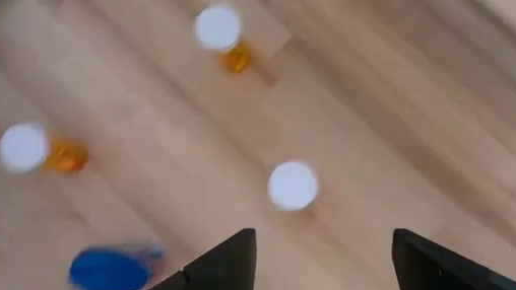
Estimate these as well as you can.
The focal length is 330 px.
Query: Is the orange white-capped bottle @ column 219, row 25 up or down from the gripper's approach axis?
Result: Move up.
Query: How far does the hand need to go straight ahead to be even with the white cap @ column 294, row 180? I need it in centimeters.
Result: Still 18.8 centimeters.
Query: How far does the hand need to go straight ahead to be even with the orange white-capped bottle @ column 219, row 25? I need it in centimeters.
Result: Still 25.4 centimeters.
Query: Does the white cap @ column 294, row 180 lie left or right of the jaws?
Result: My answer: left.
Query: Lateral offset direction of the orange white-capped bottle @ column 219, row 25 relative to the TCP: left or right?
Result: I'm going with left.
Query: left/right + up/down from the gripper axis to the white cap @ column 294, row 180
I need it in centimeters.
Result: Shift 1.3 centimeters to the left and 4.7 centimeters down.
